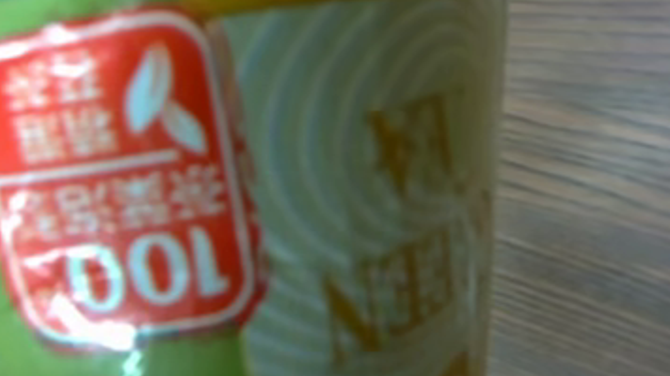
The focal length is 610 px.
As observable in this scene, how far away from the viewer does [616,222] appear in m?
0.302

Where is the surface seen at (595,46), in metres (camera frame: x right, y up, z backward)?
(0.123, 0.068, -0.309)

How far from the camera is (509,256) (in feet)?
1.041

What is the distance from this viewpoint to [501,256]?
1.044 ft

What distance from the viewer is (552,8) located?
1.040ft

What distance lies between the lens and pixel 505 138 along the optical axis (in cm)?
32.2

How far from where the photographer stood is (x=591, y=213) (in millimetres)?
306

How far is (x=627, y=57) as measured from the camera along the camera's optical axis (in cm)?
30.5

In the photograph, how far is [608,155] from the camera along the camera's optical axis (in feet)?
1.000

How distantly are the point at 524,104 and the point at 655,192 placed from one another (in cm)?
7.2

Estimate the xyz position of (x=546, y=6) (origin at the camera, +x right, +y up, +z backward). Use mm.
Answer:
(103, 90, -318)

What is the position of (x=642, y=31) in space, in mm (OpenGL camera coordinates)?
(142, 73, -303)

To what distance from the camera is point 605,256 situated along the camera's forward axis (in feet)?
0.993
